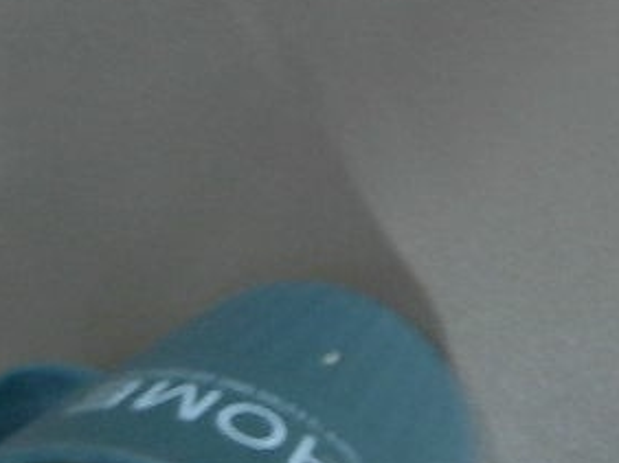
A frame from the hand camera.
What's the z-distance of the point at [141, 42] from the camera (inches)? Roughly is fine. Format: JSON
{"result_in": 9}

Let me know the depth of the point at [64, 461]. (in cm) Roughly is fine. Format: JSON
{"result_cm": 15}

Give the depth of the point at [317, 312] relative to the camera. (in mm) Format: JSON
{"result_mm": 209}

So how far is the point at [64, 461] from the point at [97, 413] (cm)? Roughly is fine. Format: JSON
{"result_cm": 1}

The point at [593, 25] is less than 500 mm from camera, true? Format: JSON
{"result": true}

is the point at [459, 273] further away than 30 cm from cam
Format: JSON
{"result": false}

